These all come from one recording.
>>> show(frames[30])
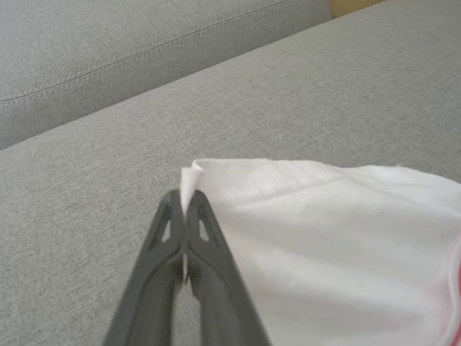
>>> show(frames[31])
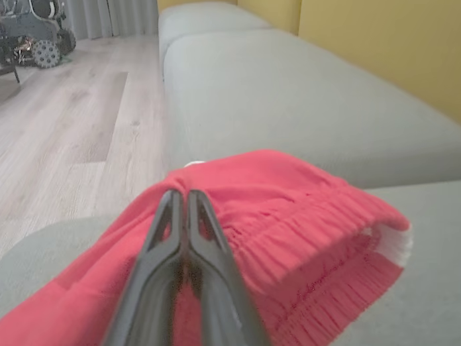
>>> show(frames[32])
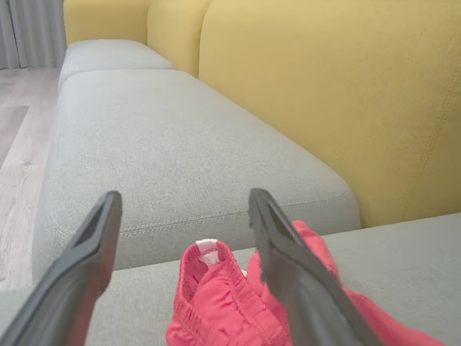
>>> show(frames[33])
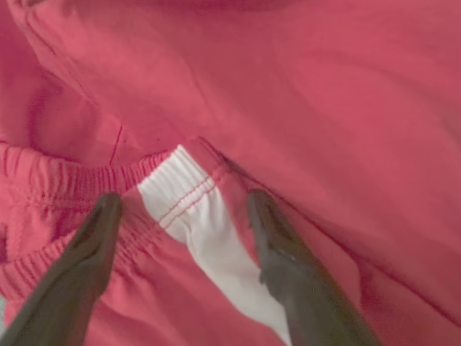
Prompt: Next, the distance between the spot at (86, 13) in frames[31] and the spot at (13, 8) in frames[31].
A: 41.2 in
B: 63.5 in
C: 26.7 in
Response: C

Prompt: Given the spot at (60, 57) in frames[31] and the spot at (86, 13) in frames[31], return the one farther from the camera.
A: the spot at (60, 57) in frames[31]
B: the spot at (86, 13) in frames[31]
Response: B

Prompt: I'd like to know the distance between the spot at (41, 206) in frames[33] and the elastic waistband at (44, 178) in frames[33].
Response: 0.5 in

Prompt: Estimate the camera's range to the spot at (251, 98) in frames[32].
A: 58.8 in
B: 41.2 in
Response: B

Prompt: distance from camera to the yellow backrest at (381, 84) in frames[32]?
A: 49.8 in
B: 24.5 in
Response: B

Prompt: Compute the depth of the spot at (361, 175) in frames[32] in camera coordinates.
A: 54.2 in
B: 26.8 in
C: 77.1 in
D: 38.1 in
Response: B

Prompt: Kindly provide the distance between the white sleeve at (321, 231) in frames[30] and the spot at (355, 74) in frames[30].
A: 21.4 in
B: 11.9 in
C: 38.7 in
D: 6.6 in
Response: D

